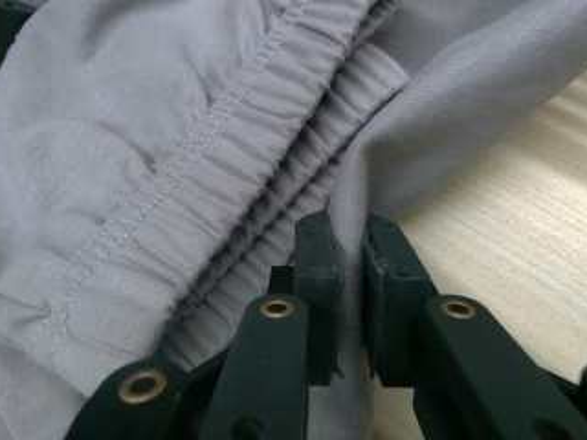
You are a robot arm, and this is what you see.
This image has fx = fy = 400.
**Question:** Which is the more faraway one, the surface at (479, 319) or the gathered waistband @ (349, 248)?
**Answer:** the gathered waistband @ (349, 248)

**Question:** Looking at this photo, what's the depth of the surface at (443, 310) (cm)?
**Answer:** 6.7 centimetres

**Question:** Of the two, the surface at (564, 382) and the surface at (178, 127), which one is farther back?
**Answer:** the surface at (178, 127)

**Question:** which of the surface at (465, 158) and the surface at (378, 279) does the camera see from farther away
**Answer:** the surface at (465, 158)

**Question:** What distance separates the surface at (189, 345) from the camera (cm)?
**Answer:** 9.9 centimetres

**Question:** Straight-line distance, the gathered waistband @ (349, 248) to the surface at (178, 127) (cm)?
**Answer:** 6.3 centimetres

